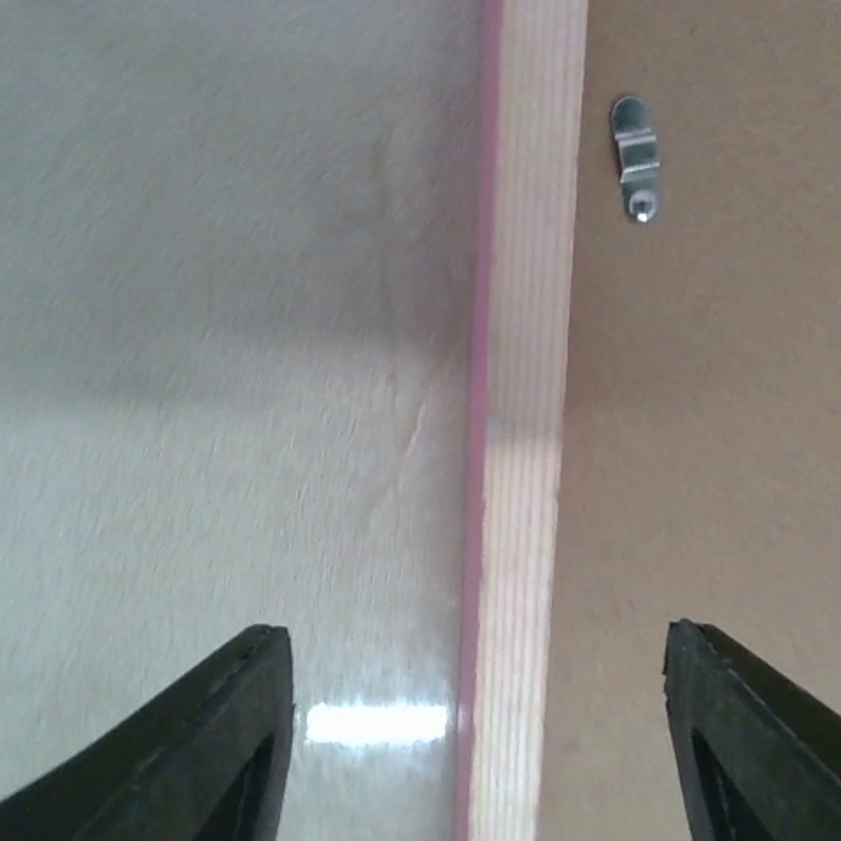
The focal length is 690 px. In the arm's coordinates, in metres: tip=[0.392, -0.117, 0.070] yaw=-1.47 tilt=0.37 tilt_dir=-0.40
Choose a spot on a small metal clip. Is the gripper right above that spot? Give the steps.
Small metal clip: at (631, 118)
Going straight down, the gripper lands at: (435, 546)
Offset right in the picture ≈ 0.042 m
Offset up in the picture ≈ 0.089 m
Picture right, in the arm's axes = (cos(yaw), sin(yaw)) = (cos(-1.47), sin(-1.47)) = (0.101, -0.995)
Picture up, in the arm's axes = (-sin(yaw), cos(yaw)) = (0.995, 0.101)
Move = offset right · picture right + offset up · picture up = 0.042 · (0.101, -0.995) + 0.089 · (0.995, 0.101) = (0.093, -0.033) m
Target = tip + move = (0.392, -0.117) + (0.093, -0.033) = (0.485, -0.150) m
Distance to move = √(0.093² + (-0.033)²) = 0.099 m
Lined up (within 0.02 m)? 0.099 ≥ 0.02, so no
